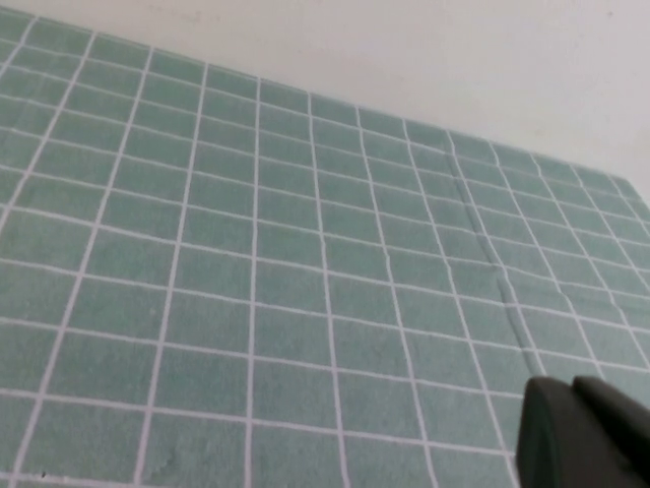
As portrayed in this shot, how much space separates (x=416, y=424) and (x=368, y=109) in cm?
37.3

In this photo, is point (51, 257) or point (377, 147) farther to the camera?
point (377, 147)

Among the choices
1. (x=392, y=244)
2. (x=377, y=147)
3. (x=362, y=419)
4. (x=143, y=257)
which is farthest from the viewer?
(x=377, y=147)

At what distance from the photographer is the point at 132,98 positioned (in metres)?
0.501

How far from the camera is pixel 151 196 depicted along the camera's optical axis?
1.376 feet

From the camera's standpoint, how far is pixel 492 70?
62.6 centimetres

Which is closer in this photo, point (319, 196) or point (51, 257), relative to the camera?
point (51, 257)

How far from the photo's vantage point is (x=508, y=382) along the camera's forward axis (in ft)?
1.312

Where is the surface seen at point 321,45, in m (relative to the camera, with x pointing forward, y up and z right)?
(0.594, 0.200, 0.004)

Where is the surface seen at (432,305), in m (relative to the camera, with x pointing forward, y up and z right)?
(0.432, -0.037, 0.080)

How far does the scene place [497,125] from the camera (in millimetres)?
667

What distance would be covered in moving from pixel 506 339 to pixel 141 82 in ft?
1.179

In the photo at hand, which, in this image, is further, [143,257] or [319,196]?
[319,196]

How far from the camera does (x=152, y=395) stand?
0.308 meters

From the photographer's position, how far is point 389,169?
0.555 m

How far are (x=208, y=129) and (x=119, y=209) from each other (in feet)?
0.441

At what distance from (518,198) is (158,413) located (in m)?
0.419

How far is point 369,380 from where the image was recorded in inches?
14.26

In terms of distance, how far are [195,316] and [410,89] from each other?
1.255 feet

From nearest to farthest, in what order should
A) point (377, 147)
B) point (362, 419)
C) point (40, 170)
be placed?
1. point (362, 419)
2. point (40, 170)
3. point (377, 147)

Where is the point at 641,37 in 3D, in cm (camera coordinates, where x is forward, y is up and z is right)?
(61.5, 21.5, 32.2)

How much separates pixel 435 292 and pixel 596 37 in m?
0.350

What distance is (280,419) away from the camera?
0.322m
